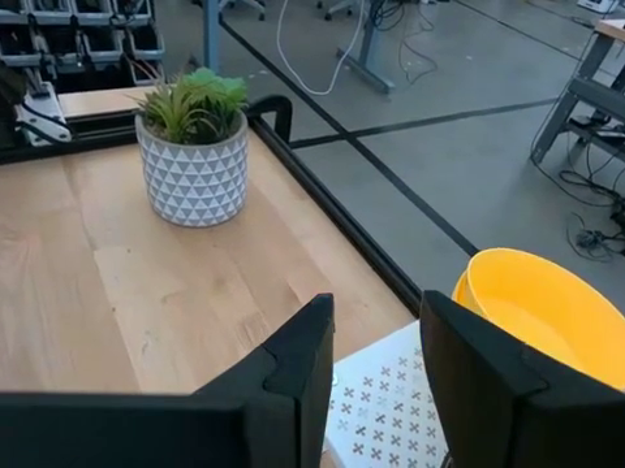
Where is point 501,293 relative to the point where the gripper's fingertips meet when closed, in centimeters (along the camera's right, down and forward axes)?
(13.4, 2.8, 21.7)

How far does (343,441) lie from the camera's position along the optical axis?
25.2 cm

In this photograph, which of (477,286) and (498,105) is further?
(498,105)

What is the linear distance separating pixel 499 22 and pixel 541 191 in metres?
3.359

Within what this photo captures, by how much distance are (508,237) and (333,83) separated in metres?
1.674

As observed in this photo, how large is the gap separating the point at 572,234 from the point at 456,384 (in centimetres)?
239.1

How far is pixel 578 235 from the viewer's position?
207.7 cm

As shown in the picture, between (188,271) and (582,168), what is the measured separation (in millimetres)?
2776

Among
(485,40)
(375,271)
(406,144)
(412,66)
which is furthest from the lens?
(485,40)

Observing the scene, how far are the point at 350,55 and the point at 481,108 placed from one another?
108.3cm

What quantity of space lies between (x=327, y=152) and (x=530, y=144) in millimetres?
1449

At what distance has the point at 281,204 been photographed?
2.030 feet

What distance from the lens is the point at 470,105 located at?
3048mm

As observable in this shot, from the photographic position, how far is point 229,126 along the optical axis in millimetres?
503

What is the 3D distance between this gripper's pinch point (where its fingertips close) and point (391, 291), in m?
0.429

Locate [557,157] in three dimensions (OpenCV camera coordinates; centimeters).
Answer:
(159.5, -49.5, 264.6)

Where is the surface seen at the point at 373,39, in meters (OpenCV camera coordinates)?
(0.439, -1.402, 3.014)

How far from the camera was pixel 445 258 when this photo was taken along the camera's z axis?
1826mm

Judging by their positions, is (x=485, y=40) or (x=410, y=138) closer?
(x=410, y=138)

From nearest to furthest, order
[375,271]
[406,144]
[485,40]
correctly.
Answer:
[375,271], [406,144], [485,40]

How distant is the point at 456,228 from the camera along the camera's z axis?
198.8 cm

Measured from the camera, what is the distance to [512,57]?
402.4 cm

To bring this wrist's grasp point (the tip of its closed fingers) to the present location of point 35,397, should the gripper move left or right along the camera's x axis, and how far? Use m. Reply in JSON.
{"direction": "left", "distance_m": 0.039}

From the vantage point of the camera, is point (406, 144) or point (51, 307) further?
point (406, 144)

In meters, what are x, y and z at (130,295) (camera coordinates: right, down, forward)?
(-0.198, 0.068, 0.470)

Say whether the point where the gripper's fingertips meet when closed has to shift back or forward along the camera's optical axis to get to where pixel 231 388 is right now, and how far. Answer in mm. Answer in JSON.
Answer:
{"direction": "back", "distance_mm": 48}

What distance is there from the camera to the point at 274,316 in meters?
0.475
